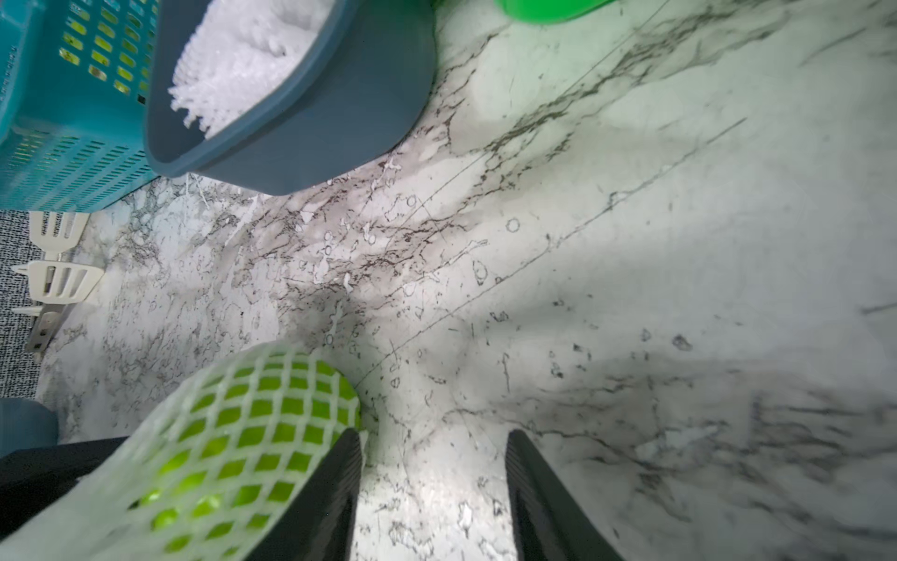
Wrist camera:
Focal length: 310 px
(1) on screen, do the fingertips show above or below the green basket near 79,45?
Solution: Below.
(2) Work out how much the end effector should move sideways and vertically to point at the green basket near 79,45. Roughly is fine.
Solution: Left: 24 cm, up: 12 cm.
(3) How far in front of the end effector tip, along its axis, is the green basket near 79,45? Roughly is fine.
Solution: Around 19 cm.
